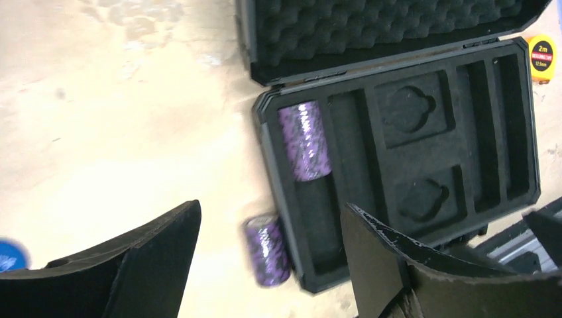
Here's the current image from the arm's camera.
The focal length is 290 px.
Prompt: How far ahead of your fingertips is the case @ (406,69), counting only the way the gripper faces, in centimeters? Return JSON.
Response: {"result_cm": 18.6}

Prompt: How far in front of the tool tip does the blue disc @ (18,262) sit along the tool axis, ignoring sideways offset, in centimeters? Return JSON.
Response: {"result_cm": 2.5}

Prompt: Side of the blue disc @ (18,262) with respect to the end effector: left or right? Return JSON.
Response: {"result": "left"}

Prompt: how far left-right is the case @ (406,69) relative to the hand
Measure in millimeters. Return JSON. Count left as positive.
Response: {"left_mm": -133}

